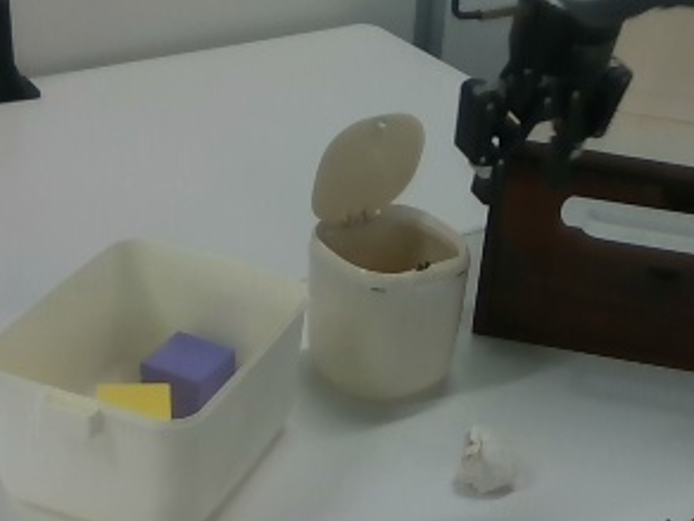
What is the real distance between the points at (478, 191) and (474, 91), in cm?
9.3
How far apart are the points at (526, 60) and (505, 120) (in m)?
0.059
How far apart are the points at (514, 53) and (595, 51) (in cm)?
5.7
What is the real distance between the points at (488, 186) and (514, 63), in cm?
10.2
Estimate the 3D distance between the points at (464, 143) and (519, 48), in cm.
8.1
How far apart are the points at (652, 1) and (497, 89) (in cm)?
22.6
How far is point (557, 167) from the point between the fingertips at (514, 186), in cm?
3.6
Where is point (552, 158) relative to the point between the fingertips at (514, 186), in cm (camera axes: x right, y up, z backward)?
2.9, 2.2, -0.3
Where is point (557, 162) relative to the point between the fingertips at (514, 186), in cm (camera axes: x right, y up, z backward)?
3.3, 1.8, 0.1
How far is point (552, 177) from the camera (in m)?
1.117
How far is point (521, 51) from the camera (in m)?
0.999
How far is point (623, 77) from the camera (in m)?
1.062
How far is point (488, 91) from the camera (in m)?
1.008
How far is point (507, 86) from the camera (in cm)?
101.5
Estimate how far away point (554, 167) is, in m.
1.111
